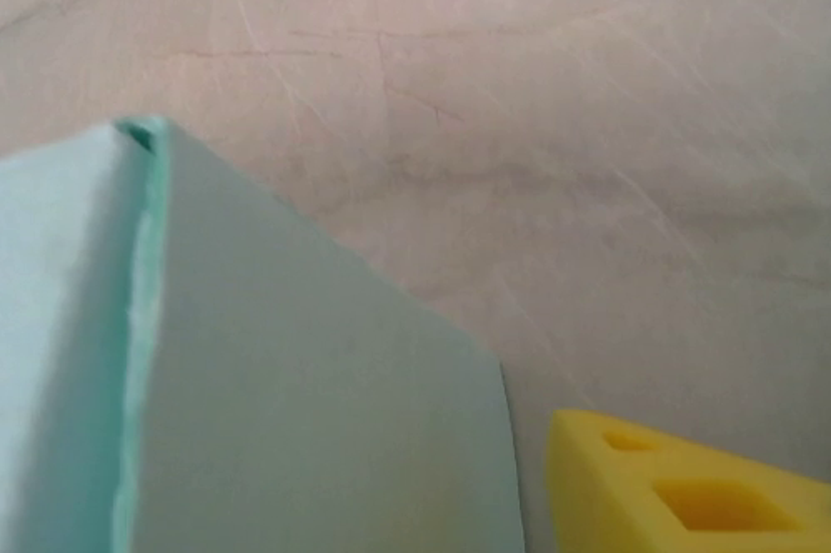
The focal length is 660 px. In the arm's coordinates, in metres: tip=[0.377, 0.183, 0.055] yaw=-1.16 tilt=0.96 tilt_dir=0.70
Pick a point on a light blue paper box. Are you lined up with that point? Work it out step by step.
Light blue paper box: at (139, 387)
Going straight down, the gripper lands at: (395, 445)
Error right in the image ≈ 0.001 m
Error up in the image ≈ 0.000 m
Image right, in the arm's axes = (cos(yaw), sin(yaw)) = (cos(-1.16), sin(-1.16)) = (0.399, -0.917)
Image up, in the arm's axes = (-sin(yaw), cos(yaw)) = (0.917, 0.399)
Move = error right × image right + error up × image up = 0.001 × (0.399, -0.917) + 0.000 × (0.917, 0.399) = (0.000, -0.001) m
Goal = tip + move = (0.377, 0.183) + (0.000, -0.001) = (0.377, 0.182) m
Distance to move = √(0.000² + (-0.001)²) = 0.001 m
Lined up (within 0.02 m)? 0.001 < 0.02, so yes
